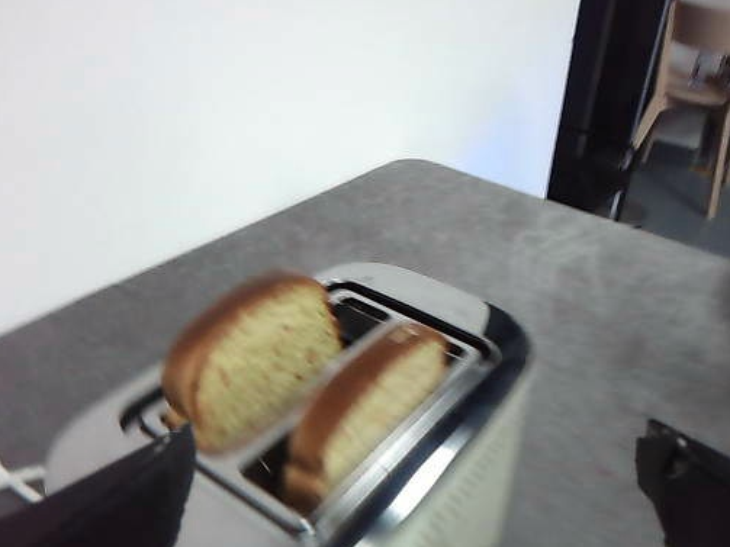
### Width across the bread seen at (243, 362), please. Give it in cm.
6.4 cm, roughly.

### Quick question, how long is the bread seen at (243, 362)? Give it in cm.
About 10.0 cm.

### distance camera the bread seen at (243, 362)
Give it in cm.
The depth is 32.3 cm.

